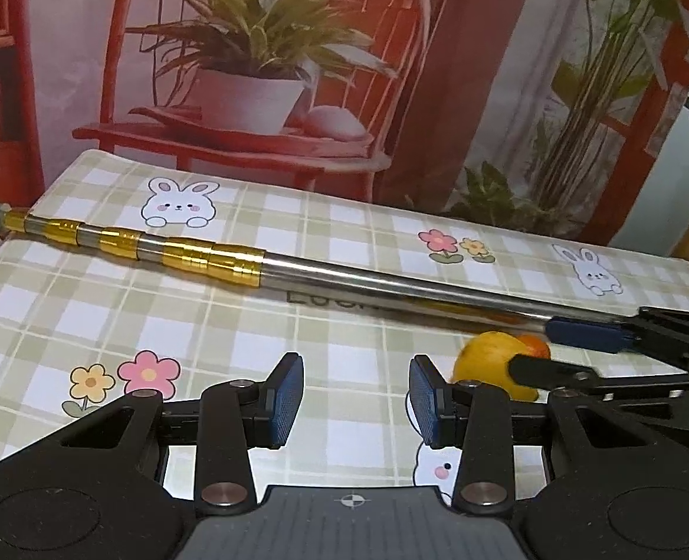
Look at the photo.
Q1. How far apart are the surface at (163, 177) and the long shiny pole seen at (304, 268) in real space, point to point, in millimeters? Digits only.
A1. 216

Q2. Determine the distance from the surface at (489, 156) to the surface at (127, 75). I need it in millimeters. Digits only.
A2. 540

Q3. distance camera the long shiny pole seen at (304, 268)
I need it in millimeters. Digits only.
A3. 331

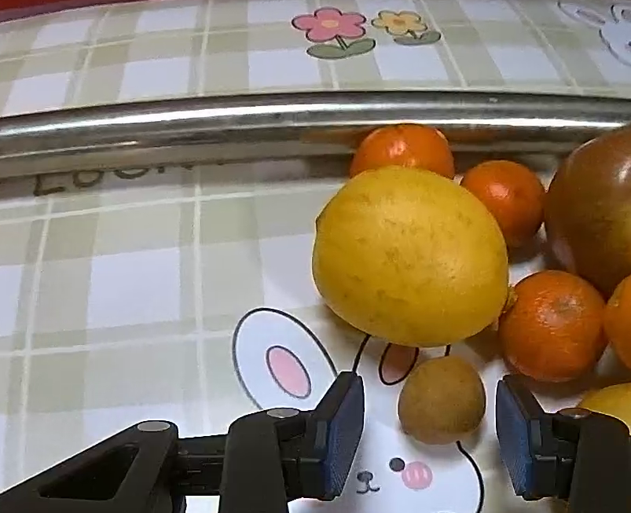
Q4. How far apart are the surface at (202, 64) and the small brown fruit seen at (442, 398) in real space, point to point, in millimeters? Digits only.
A4. 213

Q5. Determine the distance from the checked tablecloth seen at (45, 283) to the big yellow lemon seen at (411, 255). I need it in millimeters. Digits only.
A5. 139

Q6. distance camera the surface at (202, 64)
I need it in millimeters. Digits only.
A6. 289

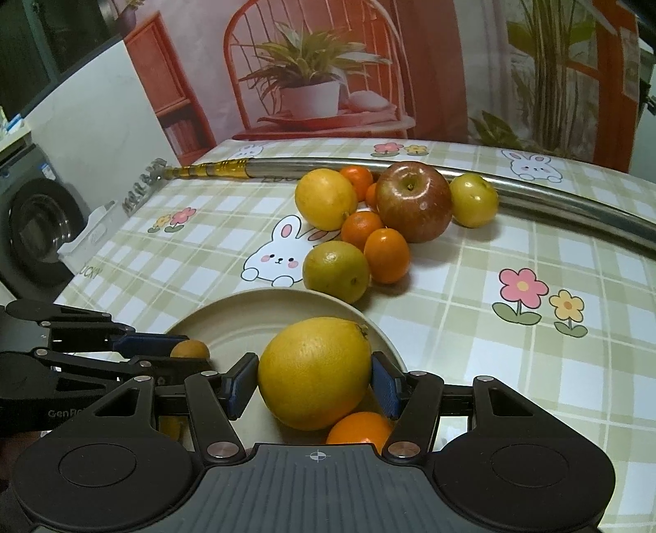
Q7. How far apart are the large yellow lemon seen at (315, 372) and the greenish citrus seen at (336, 270) in real space, point to point, in millimeters? Digits only.
A7. 95

Q8. Determine the distance from the yellow citrus seen at (326, 199) to the plate seen at (263, 317). I need it in millimeters. Digits only.
A8. 113

Q9. distance camera the yellow citrus seen at (326, 199)
I need it in millimeters. Digits only.
A9. 260

